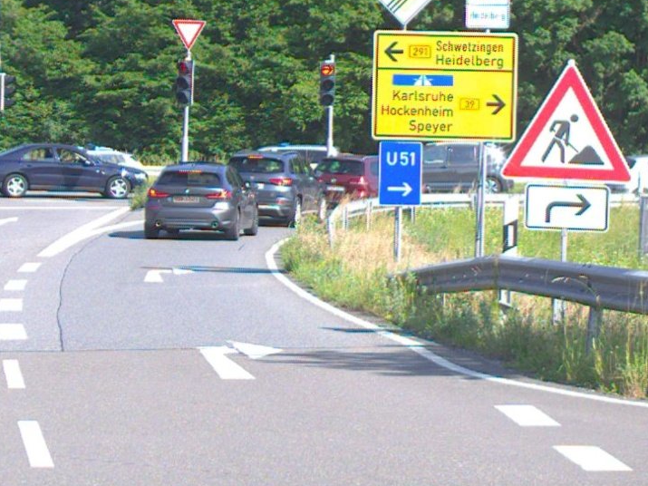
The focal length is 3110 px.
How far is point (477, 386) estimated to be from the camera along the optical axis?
22344 mm

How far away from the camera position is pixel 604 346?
75.9ft

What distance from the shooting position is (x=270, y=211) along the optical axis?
59.2 metres

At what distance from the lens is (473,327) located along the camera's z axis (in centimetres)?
2748

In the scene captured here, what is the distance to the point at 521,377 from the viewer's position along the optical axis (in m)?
22.9

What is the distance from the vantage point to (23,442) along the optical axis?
1771cm

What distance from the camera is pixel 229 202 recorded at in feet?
192

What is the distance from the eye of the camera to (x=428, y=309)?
1183 inches
